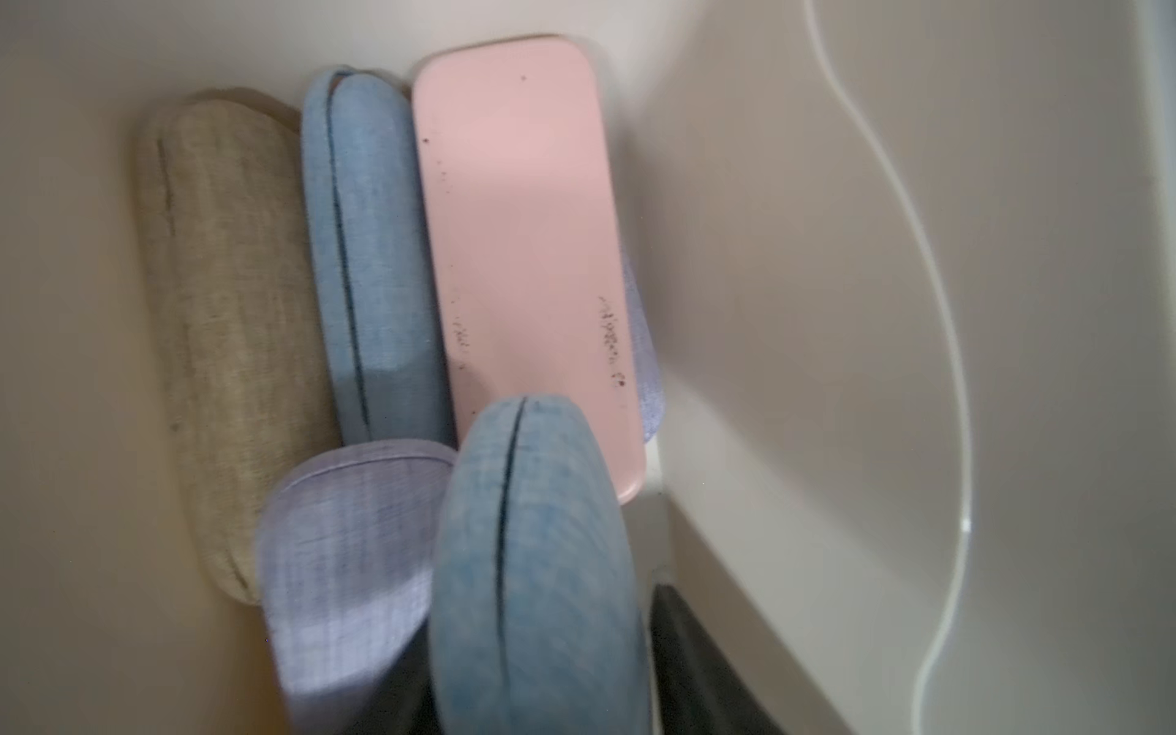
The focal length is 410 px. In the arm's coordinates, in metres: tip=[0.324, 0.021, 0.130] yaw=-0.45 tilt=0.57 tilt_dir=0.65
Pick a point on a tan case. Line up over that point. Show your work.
Tan case: at (229, 331)
Spot straight below the gripper: (568, 602)
Offset right in the picture ≈ -0.091 m
Offset up in the picture ≈ 0.062 m
Picture right, in the arm's axes = (cos(yaw), sin(yaw)) = (cos(-0.45), sin(-0.45)) = (0.900, -0.435)
Picture up, in the arm's axes = (-sin(yaw), cos(yaw)) = (0.435, 0.900)
Move = offset right * picture right + offset up * picture up = -0.091 * (0.900, -0.435) + 0.062 * (0.435, 0.900) = (-0.055, 0.095) m
Goal = tip + move = (0.324, 0.021) + (-0.055, 0.095) = (0.269, 0.116) m
Length of the move = sqrt((-0.055)^2 + 0.095^2) = 0.110 m
Already lined up (within 0.02 m)? 0.110 >= 0.02, so no
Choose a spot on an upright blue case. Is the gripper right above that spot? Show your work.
Upright blue case: at (535, 572)
Spot straight below the gripper: (568, 602)
Offset right in the picture ≈ -0.014 m
Offset up in the picture ≈ 0.020 m
Picture right, in the arm's axes = (cos(yaw), sin(yaw)) = (cos(-0.45), sin(-0.45)) = (0.900, -0.435)
Picture up, in the arm's axes = (-sin(yaw), cos(yaw)) = (0.435, 0.900)
Move = offset right * picture right + offset up * picture up = -0.014 * (0.900, -0.435) + 0.020 * (0.435, 0.900) = (-0.004, 0.024) m
Goal = tip + move = (0.324, 0.021) + (-0.004, 0.024) = (0.320, 0.045) m
Length of the move = sqrt((-0.004)^2 + 0.024^2) = 0.024 m
Lined up (within 0.02 m)? 0.024 >= 0.02, so no
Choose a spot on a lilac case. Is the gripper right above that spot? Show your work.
Lilac case: at (342, 559)
Spot straight below the gripper: (568, 602)
Offset right in the picture ≈ -0.053 m
Offset up in the picture ≈ 0.004 m
Picture right, in the arm's axes = (cos(yaw), sin(yaw)) = (cos(-0.45), sin(-0.45)) = (0.900, -0.435)
Picture up, in the arm's axes = (-sin(yaw), cos(yaw)) = (0.435, 0.900)
Move = offset right * picture right + offset up * picture up = -0.053 * (0.900, -0.435) + 0.004 * (0.435, 0.900) = (-0.046, 0.027) m
Goal = tip + move = (0.324, 0.021) + (-0.046, 0.027) = (0.278, 0.048) m
Length of the move = sqrt((-0.046)^2 + 0.027^2) = 0.053 m
Lined up (within 0.02 m)? 0.053 >= 0.02, so no
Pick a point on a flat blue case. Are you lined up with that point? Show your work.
Flat blue case: at (370, 254)
Spot straight below the gripper: (568, 602)
Offset right in the picture ≈ -0.053 m
Offset up in the picture ≈ 0.087 m
Picture right, in the arm's axes = (cos(yaw), sin(yaw)) = (cos(-0.45), sin(-0.45)) = (0.900, -0.435)
Picture up, in the arm's axes = (-sin(yaw), cos(yaw)) = (0.435, 0.900)
Move = offset right * picture right + offset up * picture up = -0.053 * (0.900, -0.435) + 0.087 * (0.435, 0.900) = (-0.010, 0.101) m
Goal = tip + move = (0.324, 0.021) + (-0.010, 0.101) = (0.314, 0.122) m
Length of the move = sqrt((-0.010)^2 + 0.101^2) = 0.101 m
Lined up (within 0.02 m)? 0.101 >= 0.02, so no
